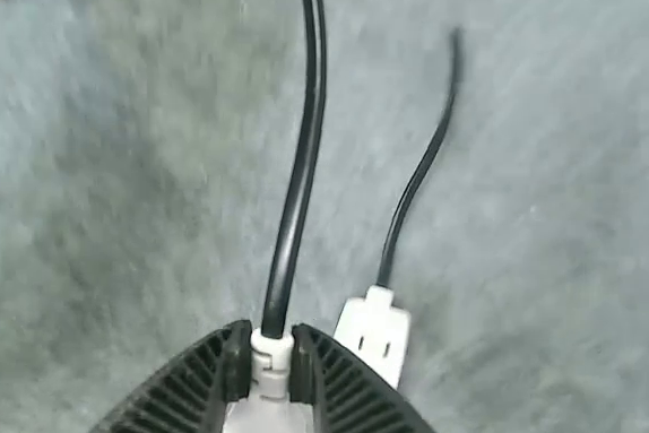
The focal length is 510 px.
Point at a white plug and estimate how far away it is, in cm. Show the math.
Position in the image: (371, 329)
Edges: (347, 301), (405, 350)
Size in pixels = sqrt((405 - 347)^2 + (350 - 301)^2) = 76 px
Physical size ≈ 3.4 cm
Depth = focal length * physical size / size in pixels = 510 * 3.4 / 76 = 22.8 cm
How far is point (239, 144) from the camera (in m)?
0.238
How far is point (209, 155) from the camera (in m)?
0.237
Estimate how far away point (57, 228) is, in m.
0.232
